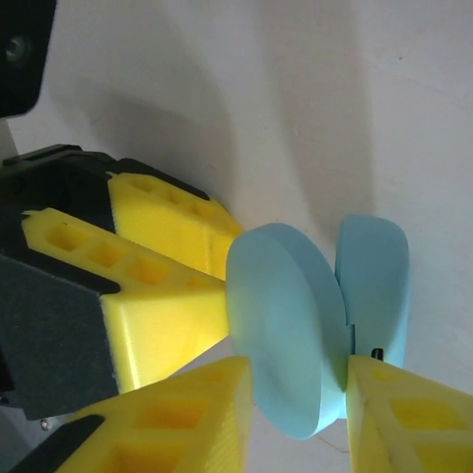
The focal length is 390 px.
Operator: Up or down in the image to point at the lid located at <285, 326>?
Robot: up
